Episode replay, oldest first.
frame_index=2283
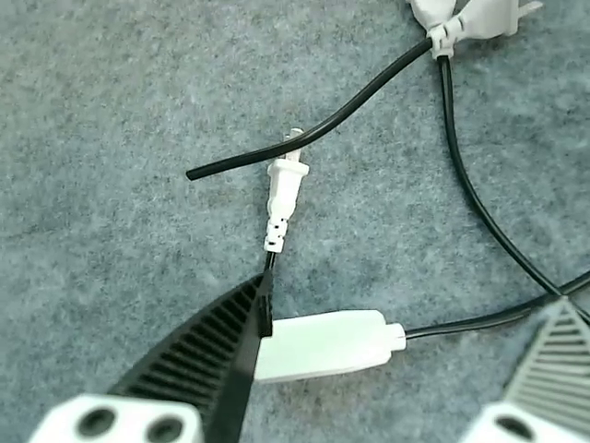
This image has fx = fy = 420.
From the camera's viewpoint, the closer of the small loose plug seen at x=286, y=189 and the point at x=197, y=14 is the small loose plug seen at x=286, y=189.
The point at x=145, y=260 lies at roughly 0.193 meters from the camera.
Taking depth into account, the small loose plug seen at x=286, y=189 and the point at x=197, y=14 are 0.117 meters apart.
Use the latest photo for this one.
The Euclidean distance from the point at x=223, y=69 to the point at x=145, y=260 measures 0.102 meters.
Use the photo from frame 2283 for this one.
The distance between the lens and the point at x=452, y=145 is 0.180 meters.
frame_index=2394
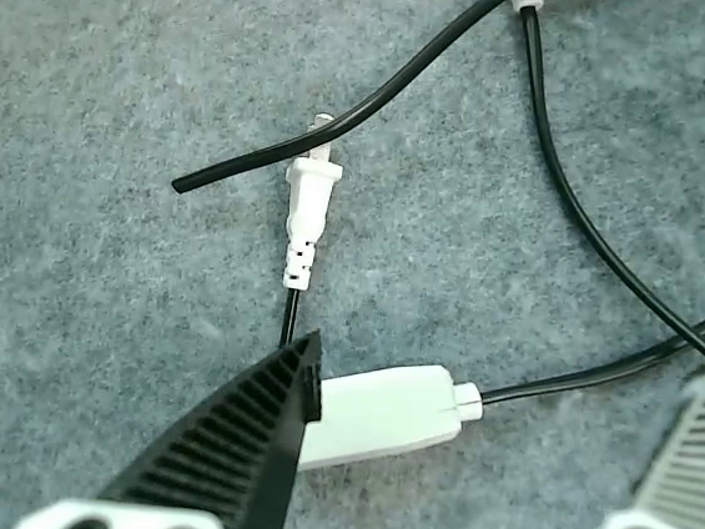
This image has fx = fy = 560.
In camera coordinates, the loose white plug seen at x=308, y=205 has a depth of 0.166 meters.
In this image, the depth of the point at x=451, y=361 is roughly 0.167 meters.
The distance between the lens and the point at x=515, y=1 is 0.180 meters.
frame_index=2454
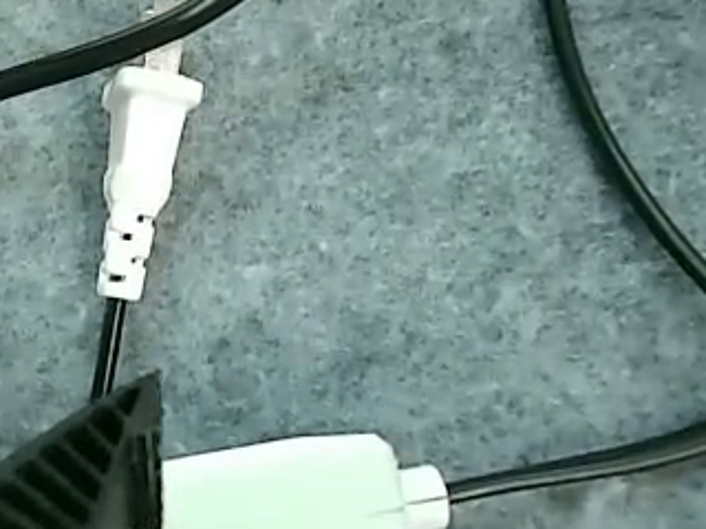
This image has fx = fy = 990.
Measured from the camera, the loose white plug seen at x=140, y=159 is 0.163 meters away.
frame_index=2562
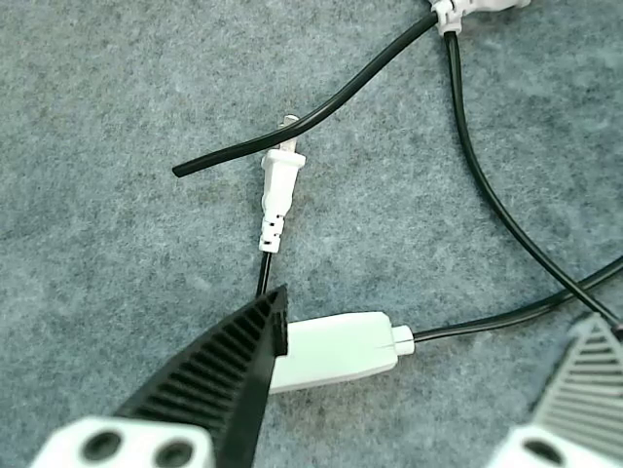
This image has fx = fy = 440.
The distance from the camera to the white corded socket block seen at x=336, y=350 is 0.140 meters.
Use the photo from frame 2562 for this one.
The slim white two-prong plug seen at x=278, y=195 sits 0.168 meters from the camera.
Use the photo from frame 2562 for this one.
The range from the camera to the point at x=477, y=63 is 0.181 meters.
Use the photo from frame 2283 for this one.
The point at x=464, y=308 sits 0.167 meters from the camera.
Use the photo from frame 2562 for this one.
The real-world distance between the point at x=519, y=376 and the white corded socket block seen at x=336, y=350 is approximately 0.068 meters.
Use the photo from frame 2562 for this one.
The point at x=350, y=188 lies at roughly 0.179 meters from the camera.
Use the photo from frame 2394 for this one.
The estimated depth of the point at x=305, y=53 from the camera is 0.195 meters.
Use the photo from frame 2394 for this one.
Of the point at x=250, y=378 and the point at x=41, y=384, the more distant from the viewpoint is the point at x=41, y=384.
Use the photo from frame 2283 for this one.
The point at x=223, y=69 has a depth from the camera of 0.210 meters.
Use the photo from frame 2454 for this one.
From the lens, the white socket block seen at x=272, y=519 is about 0.140 meters away.
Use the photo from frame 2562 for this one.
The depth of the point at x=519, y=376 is 0.156 meters.
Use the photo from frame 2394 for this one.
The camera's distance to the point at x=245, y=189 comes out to 0.188 meters.
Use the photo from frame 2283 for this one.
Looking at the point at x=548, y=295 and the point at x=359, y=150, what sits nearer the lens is the point at x=548, y=295.
